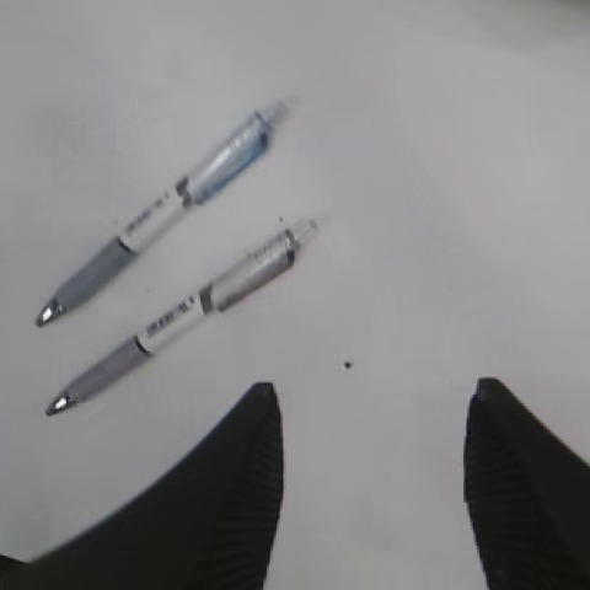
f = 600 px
How far forward, along the gripper's axis, is the blue-barrelled pen near (165, 212) from the tips of the jaws?
[1] 16.0 centimeters
[2] 6.3 centimeters
[3] 10.0 centimeters
1
How far forward, along the gripper's axis, is the grey pen near (183, 314) from the tips of the jaws?
[1] 14.0 centimeters
[2] 29.8 centimeters
[3] 20.4 centimeters
1
Does reaching the blue-barrelled pen near (165, 212) mean moving the hand left or right?
[1] right
[2] left
2
Side offset from my fingertips to the grey pen near (183, 314)?
[1] right: 8.1 centimeters
[2] left: 8.1 centimeters
2
